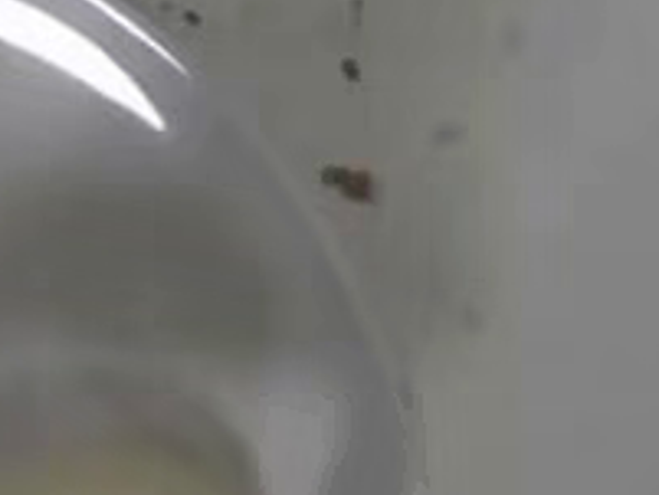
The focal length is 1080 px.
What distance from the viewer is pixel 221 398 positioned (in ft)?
0.85

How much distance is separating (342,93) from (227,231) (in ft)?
0.17

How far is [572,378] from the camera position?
12.07 inches

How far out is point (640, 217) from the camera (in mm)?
322

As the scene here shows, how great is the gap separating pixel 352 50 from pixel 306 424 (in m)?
0.10

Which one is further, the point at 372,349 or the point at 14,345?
the point at 372,349

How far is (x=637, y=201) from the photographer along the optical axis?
32.2 centimetres

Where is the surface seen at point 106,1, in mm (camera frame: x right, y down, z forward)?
(-50, -55, 243)

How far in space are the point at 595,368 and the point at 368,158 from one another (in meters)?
0.08

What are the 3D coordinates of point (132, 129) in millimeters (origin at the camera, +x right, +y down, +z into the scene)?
(-46, -27, 249)

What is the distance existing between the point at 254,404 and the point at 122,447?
1.34 inches

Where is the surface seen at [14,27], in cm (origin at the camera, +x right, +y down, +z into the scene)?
(-7.0, -5.0, 23.8)

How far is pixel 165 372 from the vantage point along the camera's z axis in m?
0.26

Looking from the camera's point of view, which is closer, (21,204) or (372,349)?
(21,204)

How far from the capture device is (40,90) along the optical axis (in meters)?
0.24

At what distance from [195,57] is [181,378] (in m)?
0.08

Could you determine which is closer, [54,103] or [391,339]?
[54,103]

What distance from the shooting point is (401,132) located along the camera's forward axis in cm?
29.6

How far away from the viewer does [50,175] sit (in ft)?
0.80

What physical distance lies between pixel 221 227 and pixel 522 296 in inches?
3.49

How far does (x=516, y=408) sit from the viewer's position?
0.30 meters
